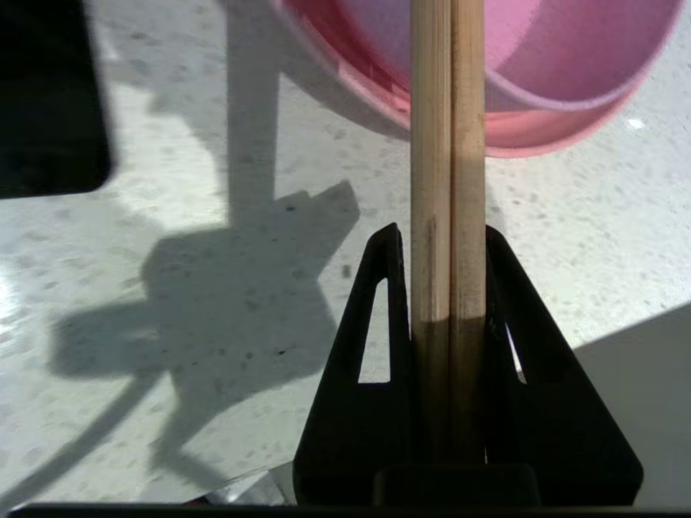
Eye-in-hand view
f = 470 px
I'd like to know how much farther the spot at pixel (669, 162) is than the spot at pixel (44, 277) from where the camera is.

About 10.8 centimetres.

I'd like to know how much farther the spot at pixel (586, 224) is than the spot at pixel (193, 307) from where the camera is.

About 7.0 centimetres.

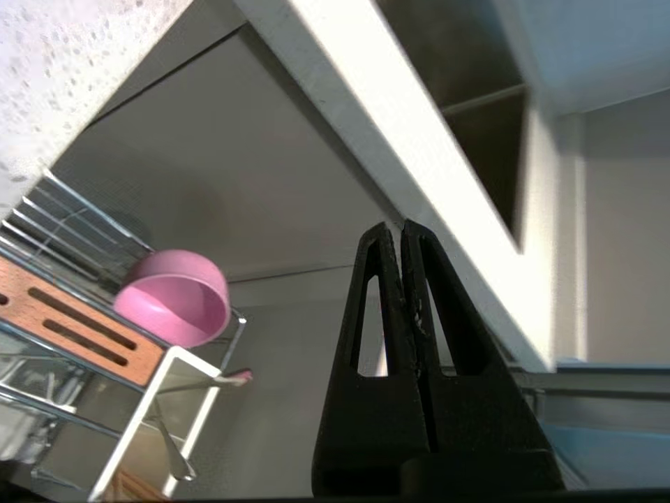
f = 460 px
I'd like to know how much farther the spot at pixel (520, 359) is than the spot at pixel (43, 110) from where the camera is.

About 40.3 centimetres.

